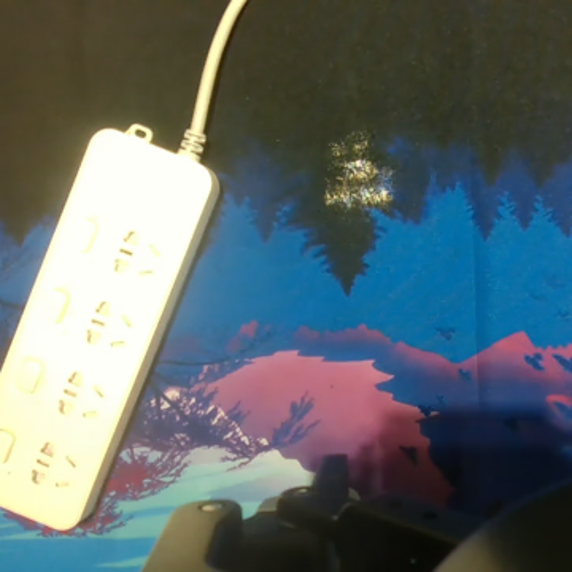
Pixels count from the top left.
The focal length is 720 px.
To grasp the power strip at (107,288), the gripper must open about 7 cm.
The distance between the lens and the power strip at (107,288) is 40 cm.
